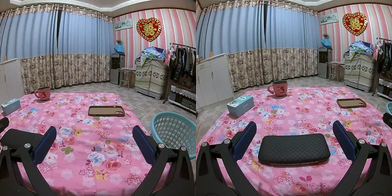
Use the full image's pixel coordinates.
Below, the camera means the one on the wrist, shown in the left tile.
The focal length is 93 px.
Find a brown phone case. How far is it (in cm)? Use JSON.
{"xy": [106, 111], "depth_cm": 38.5}
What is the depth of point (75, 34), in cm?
215.1
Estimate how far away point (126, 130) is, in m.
0.267
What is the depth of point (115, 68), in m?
2.848
